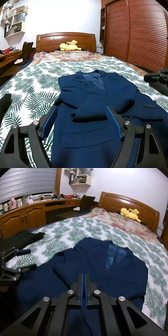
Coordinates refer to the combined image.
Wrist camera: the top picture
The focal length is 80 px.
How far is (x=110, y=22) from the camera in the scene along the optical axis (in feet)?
4.085

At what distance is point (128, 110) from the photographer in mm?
241

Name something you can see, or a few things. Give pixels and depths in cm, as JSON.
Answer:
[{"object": "leaf-print bedspread", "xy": [32, 90], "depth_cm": 34.2}]

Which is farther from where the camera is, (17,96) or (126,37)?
(126,37)

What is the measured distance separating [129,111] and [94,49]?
1893 mm

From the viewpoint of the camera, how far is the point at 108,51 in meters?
1.555

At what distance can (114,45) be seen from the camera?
1302 millimetres

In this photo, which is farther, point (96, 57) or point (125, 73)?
point (96, 57)

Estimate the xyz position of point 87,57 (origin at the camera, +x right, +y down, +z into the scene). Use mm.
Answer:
(58, -445, 1270)

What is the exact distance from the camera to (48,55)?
4.077ft

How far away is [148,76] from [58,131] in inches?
10.42

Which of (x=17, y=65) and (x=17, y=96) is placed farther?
(x=17, y=65)

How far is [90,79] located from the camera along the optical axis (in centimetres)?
48.2

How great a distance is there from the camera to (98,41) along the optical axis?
6.199 feet

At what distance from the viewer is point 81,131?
0.179 m

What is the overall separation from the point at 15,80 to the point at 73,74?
457 millimetres

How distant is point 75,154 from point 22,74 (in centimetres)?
70.5

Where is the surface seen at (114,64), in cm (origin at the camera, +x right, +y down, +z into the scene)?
(35.3, -22.4, 86.4)
